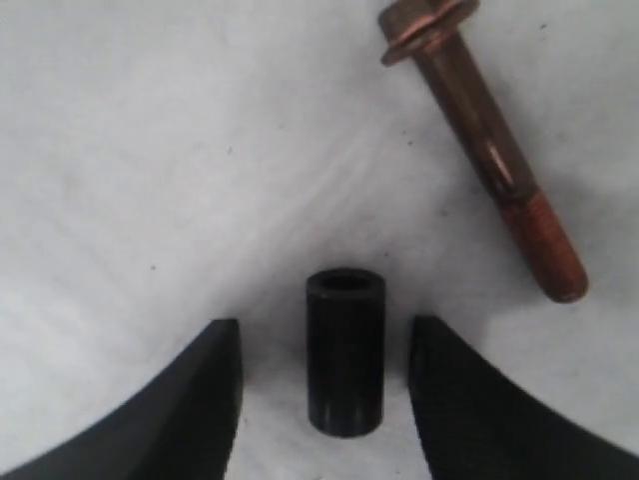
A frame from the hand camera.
the copper bolt near 478,150 z distance from camera	105mm
line length the copper bolt near 478,150 to the black sleeve near 343,366	54mm
lens-to-black sleeve near 343,366 distance	106mm
the spot at pixel 493,451 range from camera	69mm
real distance the spot at pixel 134,431 to the spot at pixel 493,451	51mm
distance from the spot at pixel 328,358 to the spot at pixel 430,94	62mm
